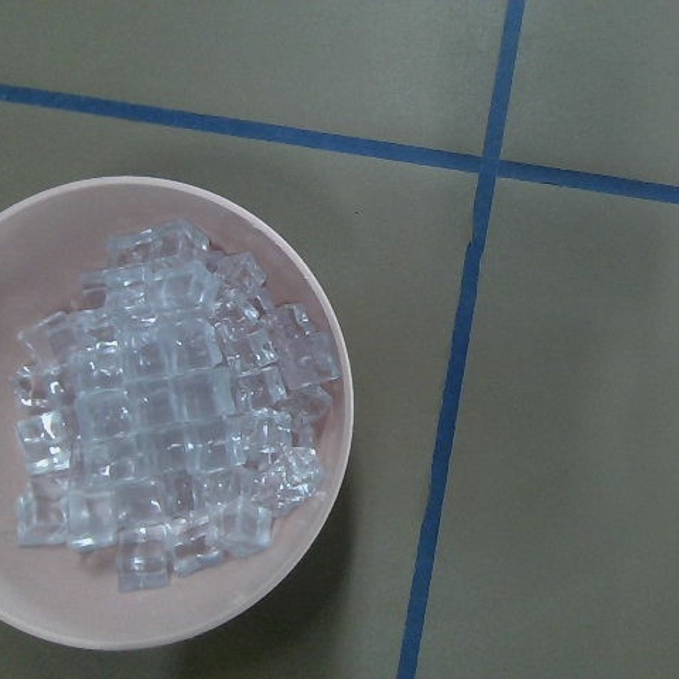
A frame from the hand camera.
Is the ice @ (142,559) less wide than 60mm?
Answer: Yes.
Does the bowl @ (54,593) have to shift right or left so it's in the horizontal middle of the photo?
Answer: Right.
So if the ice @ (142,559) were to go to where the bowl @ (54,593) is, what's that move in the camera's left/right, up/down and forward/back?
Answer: Left by 32mm, down by 9mm and back by 20mm.
